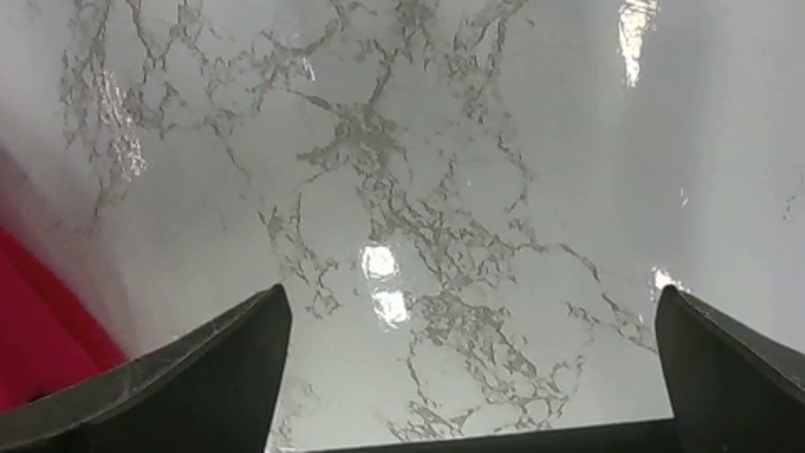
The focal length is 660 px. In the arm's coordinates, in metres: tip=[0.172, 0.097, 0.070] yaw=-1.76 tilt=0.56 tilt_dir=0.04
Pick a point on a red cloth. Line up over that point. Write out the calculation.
Red cloth: at (24, 341)
Going straight down, the gripper lands at: (499, 219)
Error right in the image ≈ -0.153 m
Error up in the image ≈ -0.038 m
Image right, in the arm's axes = (cos(yaw), sin(yaw)) = (cos(-1.76), sin(-1.76)) = (-0.188, -0.982)
Image up, in the arm's axes = (-sin(yaw), cos(yaw)) = (0.982, -0.188)
Move = error right · image right + error up · image up = -0.153 · (-0.188, -0.982) + (-0.038) · (0.982, -0.188) = (-0.009, 0.157) m
Goal = tip + move = (0.172, 0.097) + (-0.009, 0.157) = (0.163, 0.254) m
Distance to move = √((-0.009)² + 0.157²) = 0.157 m
Lined up before moving (within 0.02 m)? 0.157 ≥ 0.02, so no
